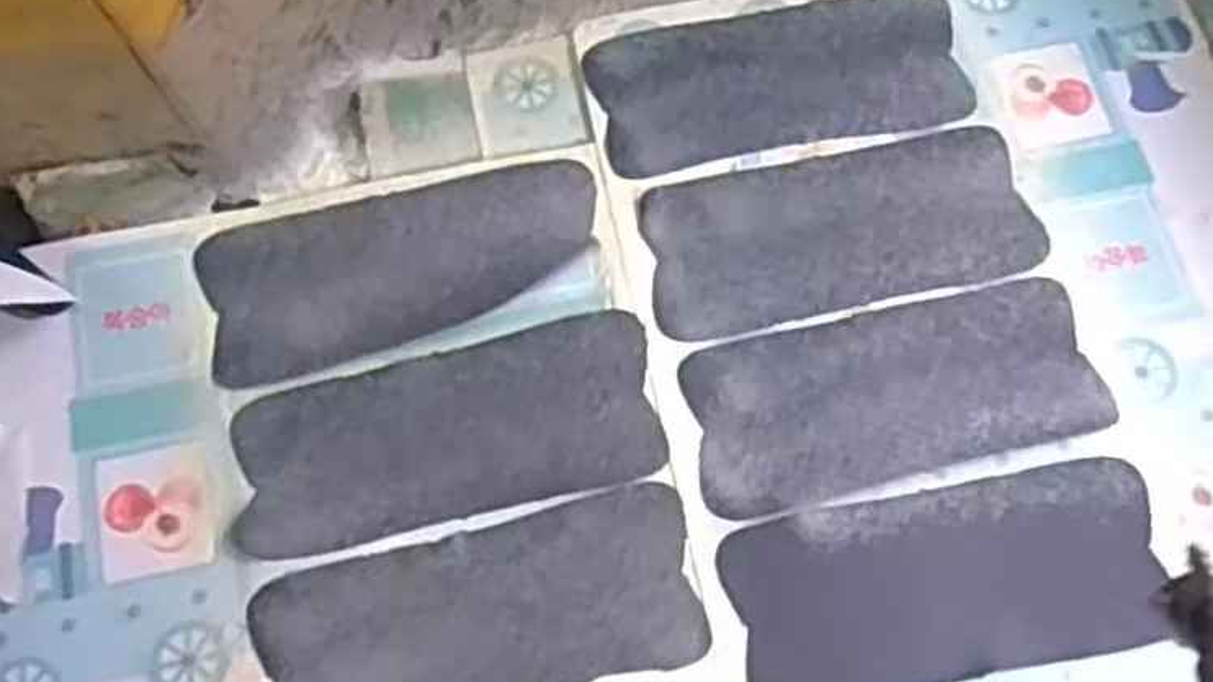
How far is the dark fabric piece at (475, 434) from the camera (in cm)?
65.0
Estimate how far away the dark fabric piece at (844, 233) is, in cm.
69.5
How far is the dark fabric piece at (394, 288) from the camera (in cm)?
69.3
